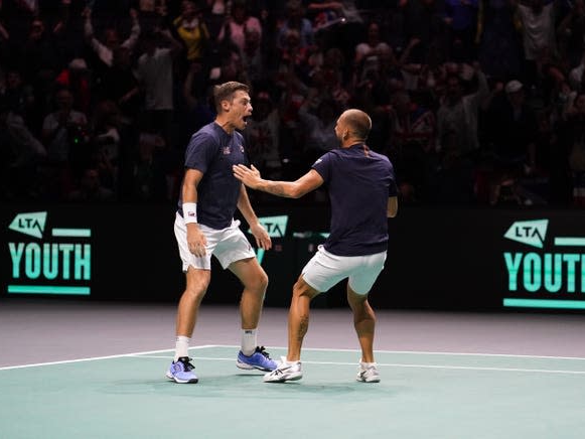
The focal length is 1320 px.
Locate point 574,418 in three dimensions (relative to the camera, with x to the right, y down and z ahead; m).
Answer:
(1.70, 1.20, 7.99)

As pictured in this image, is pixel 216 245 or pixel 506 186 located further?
pixel 506 186

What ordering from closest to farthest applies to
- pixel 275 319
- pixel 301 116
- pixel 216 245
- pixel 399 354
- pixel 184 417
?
pixel 184 417
pixel 216 245
pixel 399 354
pixel 275 319
pixel 301 116

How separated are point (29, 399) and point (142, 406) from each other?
2.70 feet

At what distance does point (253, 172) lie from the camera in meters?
9.41

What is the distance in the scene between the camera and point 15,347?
12.4 m

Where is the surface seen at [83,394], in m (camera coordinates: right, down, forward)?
(-1.41, 1.18, 8.94)

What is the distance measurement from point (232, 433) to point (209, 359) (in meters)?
3.89

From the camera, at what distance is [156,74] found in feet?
63.1

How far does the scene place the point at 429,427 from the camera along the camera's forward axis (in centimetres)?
763

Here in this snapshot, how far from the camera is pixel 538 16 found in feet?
59.4

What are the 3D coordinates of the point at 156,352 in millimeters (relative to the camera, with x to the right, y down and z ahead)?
(-1204, 1182, 11734)

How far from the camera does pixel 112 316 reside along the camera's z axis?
15700 millimetres

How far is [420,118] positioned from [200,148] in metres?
8.57

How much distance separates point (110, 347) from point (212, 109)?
7021 mm

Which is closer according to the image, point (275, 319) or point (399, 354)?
point (399, 354)

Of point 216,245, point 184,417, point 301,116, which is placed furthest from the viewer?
point 301,116

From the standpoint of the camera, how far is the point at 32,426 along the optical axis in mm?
7575

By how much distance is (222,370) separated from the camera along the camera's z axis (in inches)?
414

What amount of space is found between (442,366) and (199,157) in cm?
280

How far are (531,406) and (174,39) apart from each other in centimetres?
1223

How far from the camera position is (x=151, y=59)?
19325 mm

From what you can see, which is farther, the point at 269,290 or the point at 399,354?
the point at 269,290
